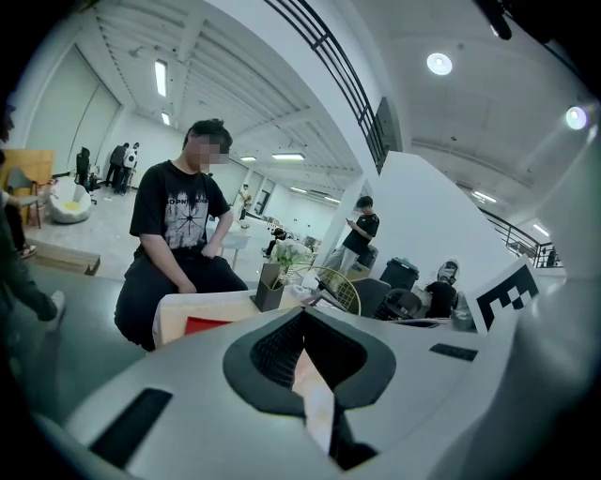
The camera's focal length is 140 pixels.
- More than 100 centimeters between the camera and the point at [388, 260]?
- yep
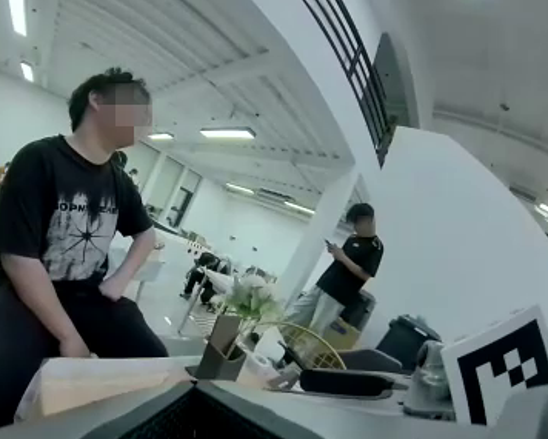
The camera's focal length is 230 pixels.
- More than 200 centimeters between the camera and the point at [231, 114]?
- yep
